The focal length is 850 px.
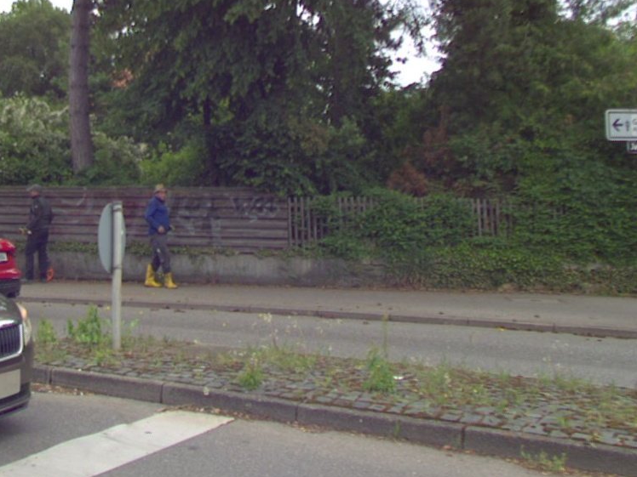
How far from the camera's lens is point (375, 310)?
12579 millimetres

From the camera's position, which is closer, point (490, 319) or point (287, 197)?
point (490, 319)

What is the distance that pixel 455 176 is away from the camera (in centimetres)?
1634

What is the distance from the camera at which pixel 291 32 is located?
14.3m

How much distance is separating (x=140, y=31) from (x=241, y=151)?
134 inches

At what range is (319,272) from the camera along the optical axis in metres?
15.6

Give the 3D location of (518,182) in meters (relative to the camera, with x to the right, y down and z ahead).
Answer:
(3.44, -1.01, 16.29)

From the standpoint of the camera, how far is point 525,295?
51.1 feet

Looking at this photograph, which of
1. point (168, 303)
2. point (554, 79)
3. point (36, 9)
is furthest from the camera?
point (36, 9)

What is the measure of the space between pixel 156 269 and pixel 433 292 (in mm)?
4793

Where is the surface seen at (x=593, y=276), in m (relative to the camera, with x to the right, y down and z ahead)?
(4.63, 0.60, 16.44)

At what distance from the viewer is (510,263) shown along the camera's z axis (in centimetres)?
1604

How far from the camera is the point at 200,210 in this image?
15687 mm

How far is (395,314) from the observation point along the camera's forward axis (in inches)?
481

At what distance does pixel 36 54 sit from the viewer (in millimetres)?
69402

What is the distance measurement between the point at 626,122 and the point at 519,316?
5.26 metres

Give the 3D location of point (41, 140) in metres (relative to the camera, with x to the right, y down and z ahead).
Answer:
(-5.60, -1.91, 16.63)

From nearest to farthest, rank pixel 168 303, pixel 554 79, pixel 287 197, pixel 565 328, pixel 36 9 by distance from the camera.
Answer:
pixel 565 328, pixel 168 303, pixel 287 197, pixel 554 79, pixel 36 9

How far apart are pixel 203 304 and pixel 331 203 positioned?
3.76m

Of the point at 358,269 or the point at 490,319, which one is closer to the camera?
the point at 490,319

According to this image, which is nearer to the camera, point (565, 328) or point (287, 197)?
point (565, 328)

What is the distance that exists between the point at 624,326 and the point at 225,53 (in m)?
7.22

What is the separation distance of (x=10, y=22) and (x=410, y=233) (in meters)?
65.7
